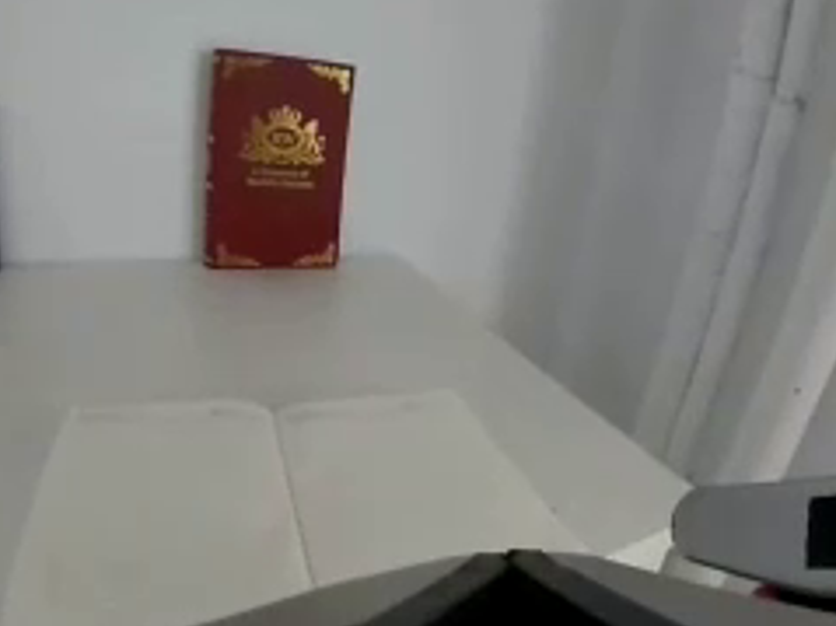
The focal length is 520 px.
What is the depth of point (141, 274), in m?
0.57
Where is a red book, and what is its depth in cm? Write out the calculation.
Pixel: (281, 117)
Edge pixels: (206, 158), (343, 166)
Span in pixels = √((343 - 206)² + (166 - 158)²) = 137 px
Actual span ≈ 17.1 cm
Depth = focal length × actual span / span in pixels = 520 × 17.1 / 137 = 64.9 cm
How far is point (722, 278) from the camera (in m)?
0.70
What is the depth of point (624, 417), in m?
1.12
